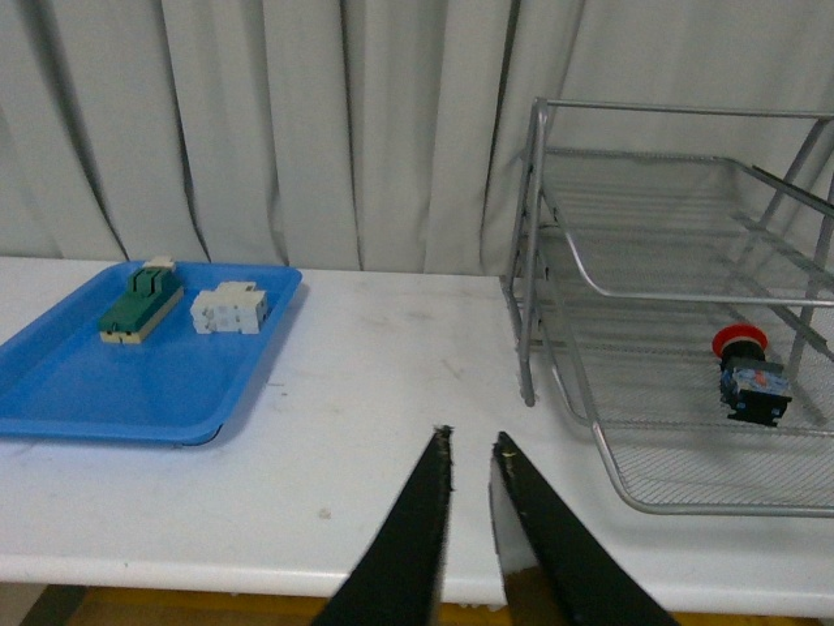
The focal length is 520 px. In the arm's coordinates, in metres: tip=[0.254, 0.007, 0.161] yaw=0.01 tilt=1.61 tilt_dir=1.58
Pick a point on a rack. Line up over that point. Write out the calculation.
Rack: at (528, 262)
Spot straight below the gripper: below the image
Offset right in the image ≈ 0.108 m
Offset up in the image ≈ 0.406 m
Image right, in the arm's axes = (cos(yaw), sin(yaw)) = (cos(0.01), sin(0.01)) = (1.000, 0.010)
Image up, in the arm's axes = (-sin(yaw), cos(yaw)) = (-0.010, 1.000)
Move = offset right × image right + offset up × image up = 0.108 × (1.000, 0.010) + 0.406 × (-0.010, 1.000) = (0.104, 0.407) m
Goal = tip + move = (0.254, 0.007) + (0.104, 0.407) = (0.358, 0.414) m
Length of the move = √(0.104² + 0.407²) = 0.420 m
Lined up already (within 0.02 m)? 0.420 ≥ 0.02, so no
